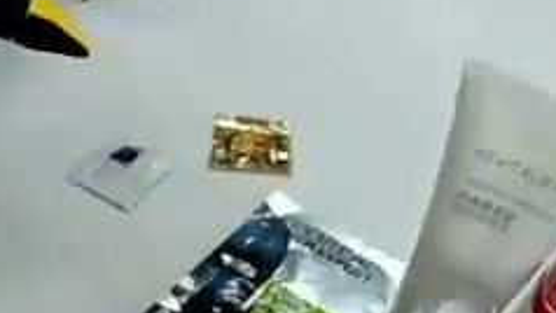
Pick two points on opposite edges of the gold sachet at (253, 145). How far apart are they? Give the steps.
Real size ≈ 6.4 cm
Endpoints: (212, 142), (291, 148)
Size in the image = √((291 − 212)² + (148 − 142)²) = 79 px
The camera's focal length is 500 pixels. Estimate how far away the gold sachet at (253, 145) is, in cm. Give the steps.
Depth = focal length × real size ÷ size in the image = 500 × 6.4 ÷ 79 = 40.5 cm
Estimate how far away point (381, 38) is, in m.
0.57
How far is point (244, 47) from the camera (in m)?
0.52
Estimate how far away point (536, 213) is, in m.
0.15
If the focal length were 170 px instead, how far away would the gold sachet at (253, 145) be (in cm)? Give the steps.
Depth = focal length × real size ÷ size in the image = 170 × 6.4 ÷ 79 = 13.8 cm
